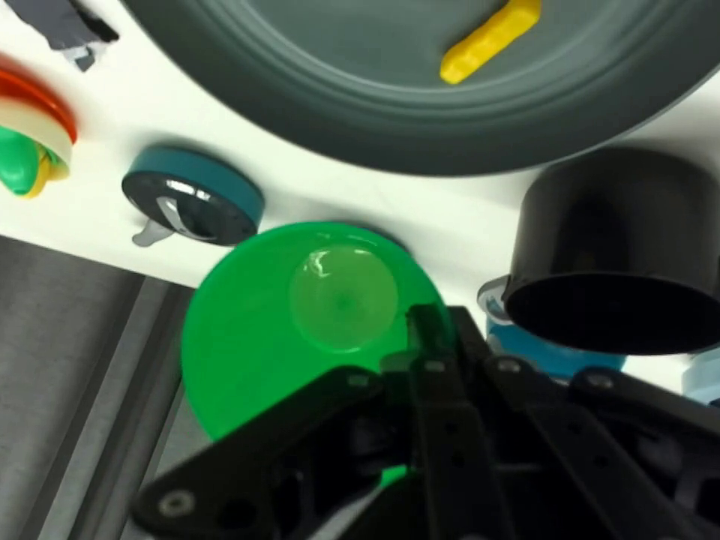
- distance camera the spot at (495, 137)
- 28.2 cm, roughly.
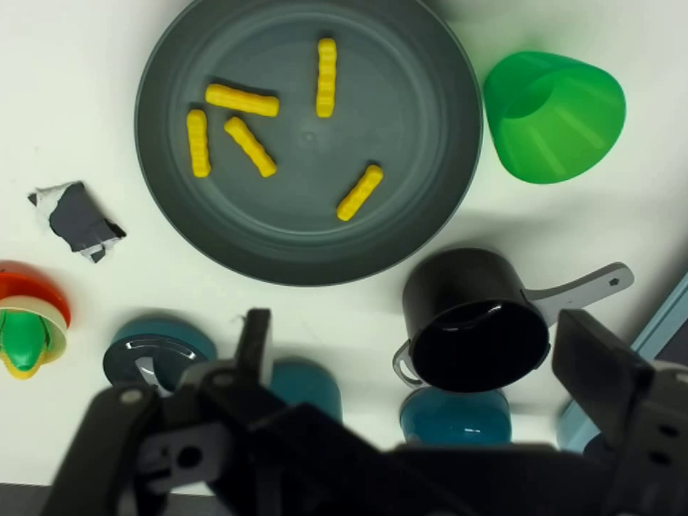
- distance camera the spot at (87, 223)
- 44.7 cm, roughly.
